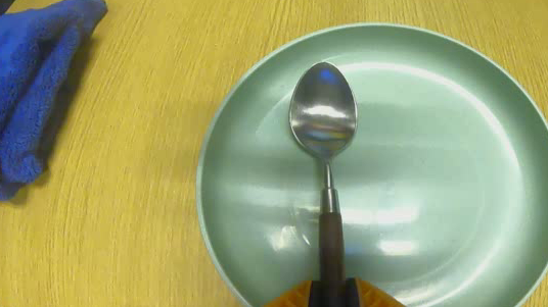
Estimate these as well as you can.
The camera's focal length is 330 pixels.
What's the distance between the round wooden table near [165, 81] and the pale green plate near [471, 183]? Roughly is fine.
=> As the crow flies, the round wooden table near [165, 81] to the pale green plate near [471, 183] is 21 centimetres.
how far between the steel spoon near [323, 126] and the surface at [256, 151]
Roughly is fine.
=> From the steel spoon near [323, 126] to the surface at [256, 151] it is 4 centimetres.
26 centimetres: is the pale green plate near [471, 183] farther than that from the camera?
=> No.
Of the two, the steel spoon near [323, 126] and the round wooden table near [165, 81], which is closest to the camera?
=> Out of the steel spoon near [323, 126] and the round wooden table near [165, 81], closest to the camera is the steel spoon.
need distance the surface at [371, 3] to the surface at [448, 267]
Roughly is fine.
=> Going straight from the surface at [371, 3] to the surface at [448, 267] covers 23 centimetres.
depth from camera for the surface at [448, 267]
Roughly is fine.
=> In this image, the depth of the surface at [448, 267] is roughly 15 centimetres.
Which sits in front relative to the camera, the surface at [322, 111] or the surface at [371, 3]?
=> Of the two, the surface at [322, 111] and the surface at [371, 3], the one nearest the camera is the surface at [322, 111].
